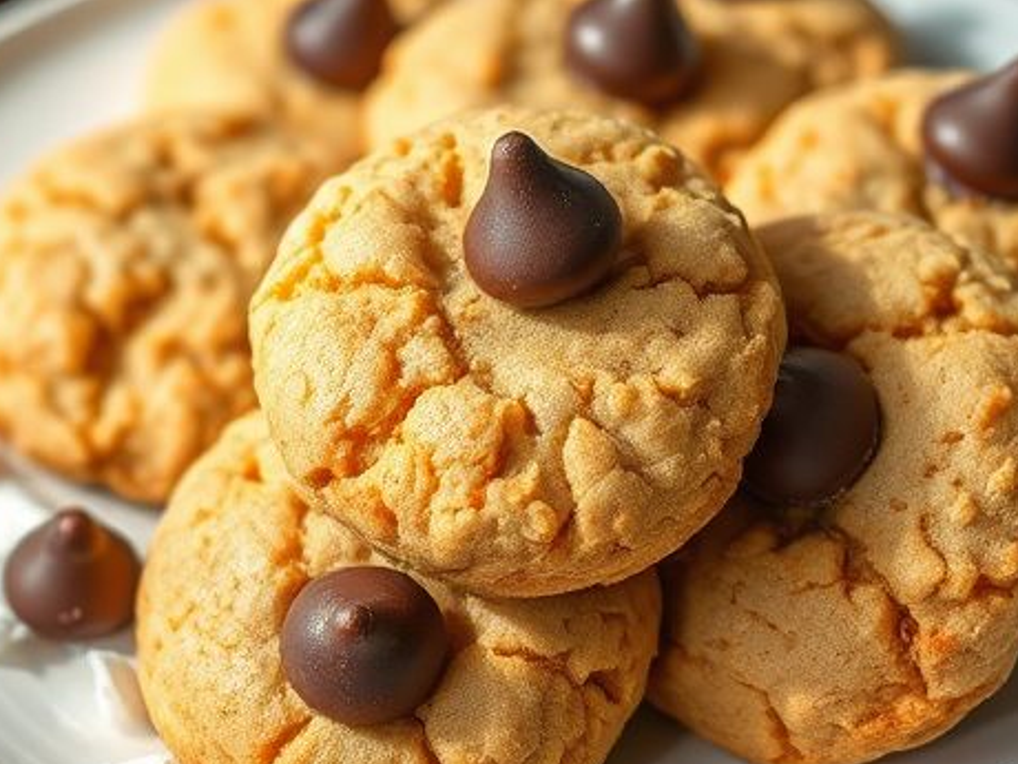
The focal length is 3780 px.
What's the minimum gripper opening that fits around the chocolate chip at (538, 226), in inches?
0.7
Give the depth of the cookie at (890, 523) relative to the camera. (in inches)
15.5
